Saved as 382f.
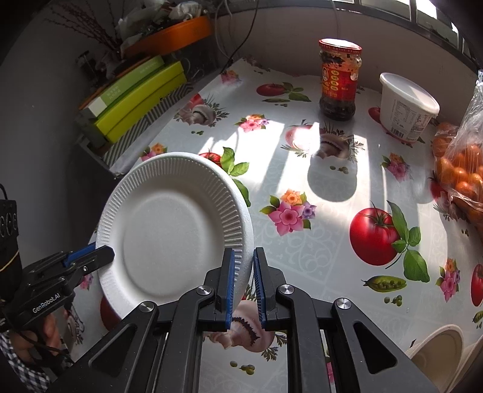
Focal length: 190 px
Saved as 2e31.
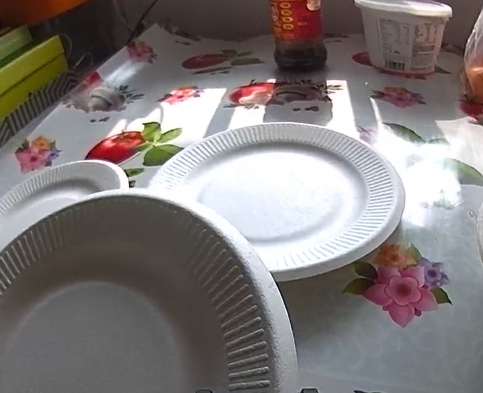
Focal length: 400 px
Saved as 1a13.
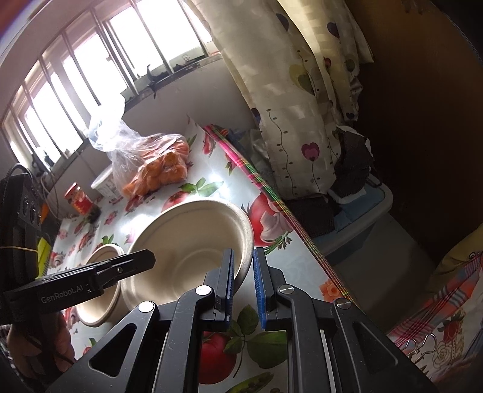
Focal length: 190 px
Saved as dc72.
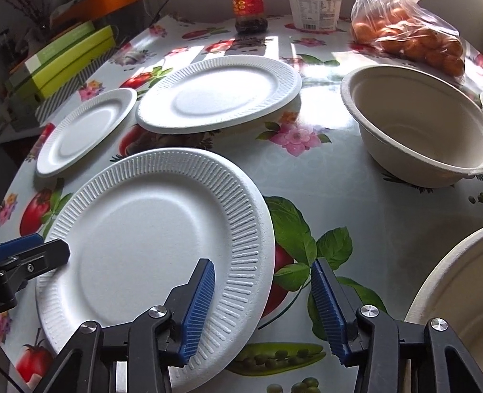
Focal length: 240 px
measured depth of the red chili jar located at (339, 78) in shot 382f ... 196 mm
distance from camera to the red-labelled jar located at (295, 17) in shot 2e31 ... 433 mm
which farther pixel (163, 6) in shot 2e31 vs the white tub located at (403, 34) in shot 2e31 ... pixel (163, 6) in shot 2e31
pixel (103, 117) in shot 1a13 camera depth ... 271 mm
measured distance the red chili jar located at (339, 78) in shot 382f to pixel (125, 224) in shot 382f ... 334 mm
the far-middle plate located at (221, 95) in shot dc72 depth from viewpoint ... 243 mm
